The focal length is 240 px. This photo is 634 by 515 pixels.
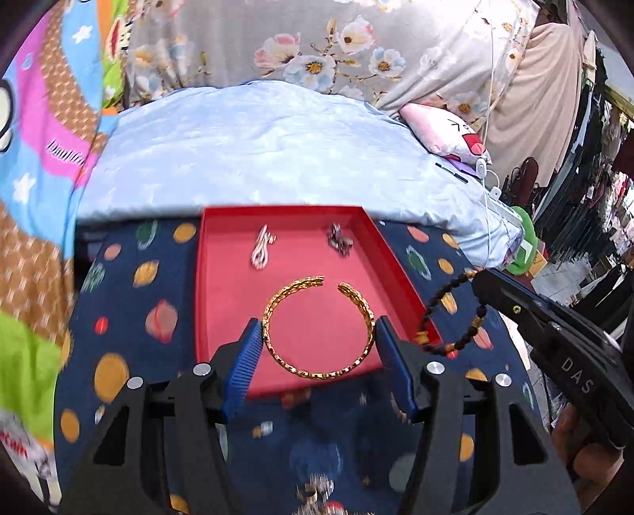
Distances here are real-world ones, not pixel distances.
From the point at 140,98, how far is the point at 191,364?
3.653 feet

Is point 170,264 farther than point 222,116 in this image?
No

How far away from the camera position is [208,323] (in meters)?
0.240

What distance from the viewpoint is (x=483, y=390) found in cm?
6.1

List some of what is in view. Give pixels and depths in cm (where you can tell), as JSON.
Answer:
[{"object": "red tray", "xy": [222, 317], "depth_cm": 25.1}, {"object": "gold open bangle", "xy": [318, 328]}, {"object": "navy planet-print cloth", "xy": [130, 317], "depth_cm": 21.8}, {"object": "pale blue quilt", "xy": [257, 158], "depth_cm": 44.3}]

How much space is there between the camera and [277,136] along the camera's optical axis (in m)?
0.545

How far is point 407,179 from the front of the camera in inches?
21.90

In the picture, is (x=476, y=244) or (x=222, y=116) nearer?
(x=476, y=244)

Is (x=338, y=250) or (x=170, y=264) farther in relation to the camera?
(x=338, y=250)

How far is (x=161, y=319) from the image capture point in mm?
229

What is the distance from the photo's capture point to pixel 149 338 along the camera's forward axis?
0.210m

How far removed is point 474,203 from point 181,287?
750 mm

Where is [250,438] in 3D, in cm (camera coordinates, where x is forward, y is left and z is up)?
(17.2, 6.1, -16.5)

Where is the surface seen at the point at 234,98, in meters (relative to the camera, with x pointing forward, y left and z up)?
(0.740, 0.311, 0.604)

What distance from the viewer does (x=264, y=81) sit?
0.824 metres

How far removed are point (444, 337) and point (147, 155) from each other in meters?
0.615

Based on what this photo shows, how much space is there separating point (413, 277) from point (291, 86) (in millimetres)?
938

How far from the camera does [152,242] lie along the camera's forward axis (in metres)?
0.298
